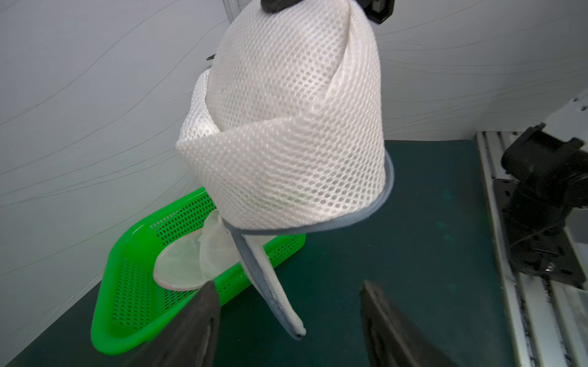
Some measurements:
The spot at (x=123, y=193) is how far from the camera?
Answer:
51.4 centimeters
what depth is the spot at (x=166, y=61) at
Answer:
56.3 centimeters
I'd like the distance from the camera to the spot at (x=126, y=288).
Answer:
35.5 centimeters
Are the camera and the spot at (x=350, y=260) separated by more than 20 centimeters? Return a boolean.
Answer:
true
